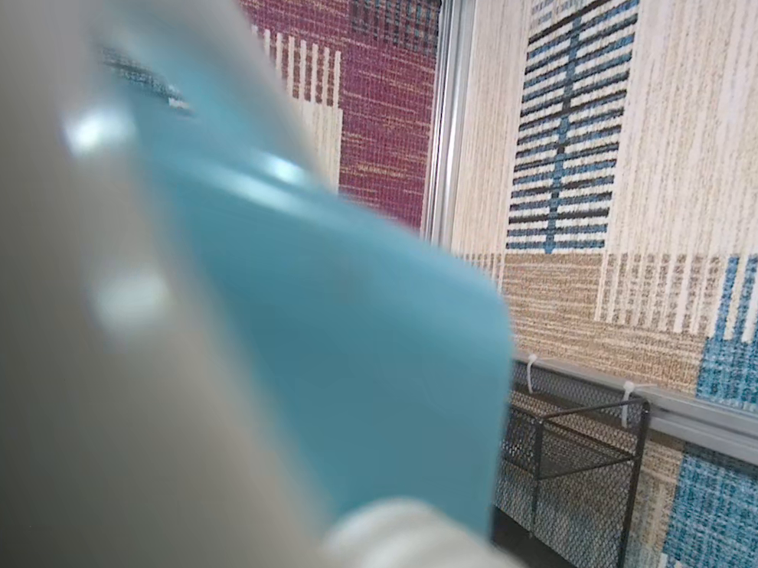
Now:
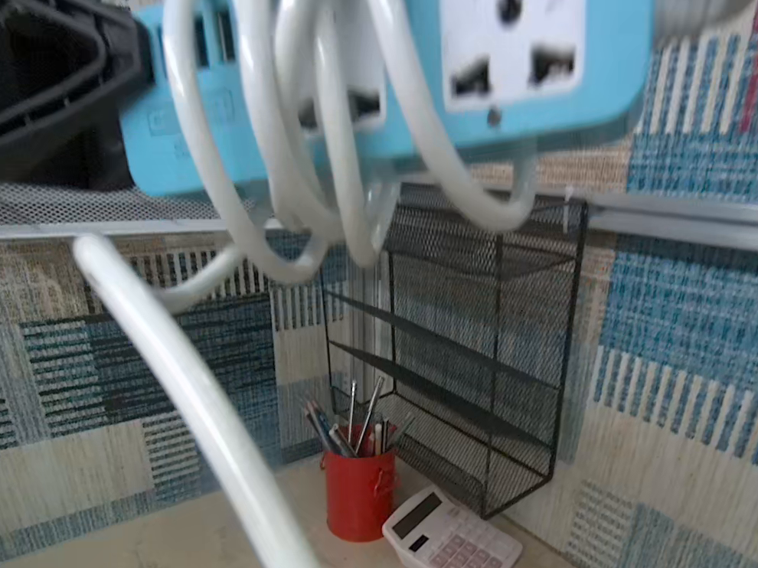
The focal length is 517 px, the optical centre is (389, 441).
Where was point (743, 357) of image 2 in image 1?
out of view
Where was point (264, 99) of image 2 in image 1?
moved
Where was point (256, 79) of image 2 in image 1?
moved
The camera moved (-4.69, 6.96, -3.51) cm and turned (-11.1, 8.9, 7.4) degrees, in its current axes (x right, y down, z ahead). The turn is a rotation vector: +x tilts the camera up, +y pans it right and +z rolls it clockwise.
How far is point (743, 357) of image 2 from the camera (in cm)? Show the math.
Same point in image 1: out of view, so can't triangulate
Depth ≈ 46.3 cm
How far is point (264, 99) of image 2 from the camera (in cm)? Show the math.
Same point in image 1: it moved, so can't triangulate
Depth ≈ 12.0 cm
